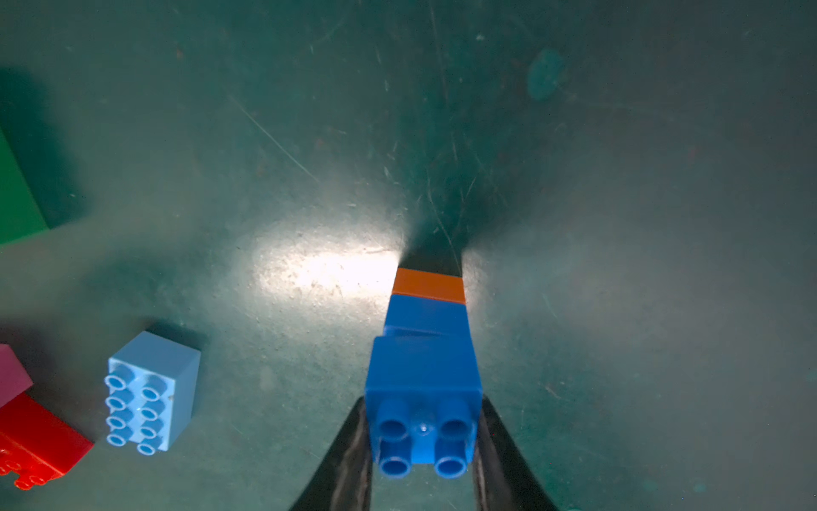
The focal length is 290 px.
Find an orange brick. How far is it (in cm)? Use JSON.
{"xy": [421, 284], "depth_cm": 12.4}
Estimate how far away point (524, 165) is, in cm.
11.7
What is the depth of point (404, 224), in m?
0.13
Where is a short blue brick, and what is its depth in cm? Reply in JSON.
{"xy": [154, 368], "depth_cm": 15.0}
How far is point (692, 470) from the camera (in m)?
0.19
